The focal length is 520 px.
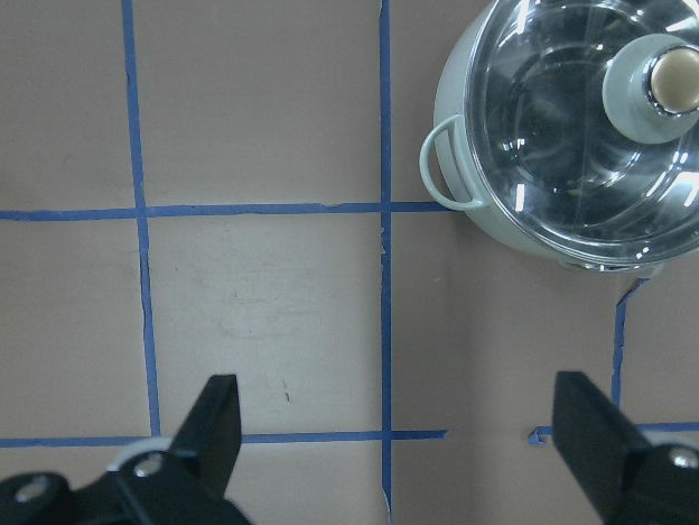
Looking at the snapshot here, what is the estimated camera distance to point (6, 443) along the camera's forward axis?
54.8 cm

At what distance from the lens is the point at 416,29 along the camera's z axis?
0.49 metres

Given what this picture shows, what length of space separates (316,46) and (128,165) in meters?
0.21

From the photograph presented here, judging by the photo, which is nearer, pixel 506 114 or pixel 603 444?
pixel 603 444

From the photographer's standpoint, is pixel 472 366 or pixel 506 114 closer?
pixel 506 114

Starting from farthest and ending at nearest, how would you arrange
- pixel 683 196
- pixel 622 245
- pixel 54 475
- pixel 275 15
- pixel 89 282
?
pixel 89 282 > pixel 275 15 > pixel 683 196 > pixel 622 245 > pixel 54 475

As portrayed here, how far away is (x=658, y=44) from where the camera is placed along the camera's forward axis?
0.33 m

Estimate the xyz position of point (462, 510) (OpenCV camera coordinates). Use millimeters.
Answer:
(120, 266, 559)

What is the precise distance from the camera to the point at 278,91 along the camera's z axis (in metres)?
0.50

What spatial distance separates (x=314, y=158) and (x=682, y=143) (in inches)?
12.53

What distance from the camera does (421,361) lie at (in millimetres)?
537

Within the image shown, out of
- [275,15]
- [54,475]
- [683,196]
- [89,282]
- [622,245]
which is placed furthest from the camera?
[89,282]

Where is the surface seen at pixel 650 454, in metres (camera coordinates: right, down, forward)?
(0.061, 0.039, 0.105)

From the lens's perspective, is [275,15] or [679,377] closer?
[275,15]

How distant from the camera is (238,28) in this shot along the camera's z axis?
0.49 meters

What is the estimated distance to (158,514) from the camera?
0.08 metres

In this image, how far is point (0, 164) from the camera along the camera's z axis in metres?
0.51

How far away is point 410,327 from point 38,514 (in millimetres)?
460

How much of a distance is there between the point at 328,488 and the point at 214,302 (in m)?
0.23

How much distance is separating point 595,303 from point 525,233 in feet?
0.65

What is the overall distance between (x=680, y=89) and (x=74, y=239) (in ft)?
1.71

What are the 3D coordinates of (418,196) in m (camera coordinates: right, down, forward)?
(0.068, -0.064, 0.514)

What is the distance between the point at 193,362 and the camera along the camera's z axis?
1.762 ft
